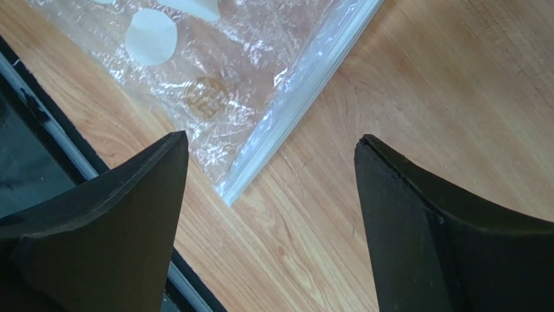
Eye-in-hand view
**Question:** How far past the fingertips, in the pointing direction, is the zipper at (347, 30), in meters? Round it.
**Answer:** 0.05 metres.

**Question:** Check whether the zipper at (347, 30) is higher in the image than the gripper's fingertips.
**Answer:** Yes.

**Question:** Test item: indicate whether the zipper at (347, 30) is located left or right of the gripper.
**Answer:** Right.

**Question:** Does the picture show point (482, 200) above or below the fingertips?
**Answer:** Below.

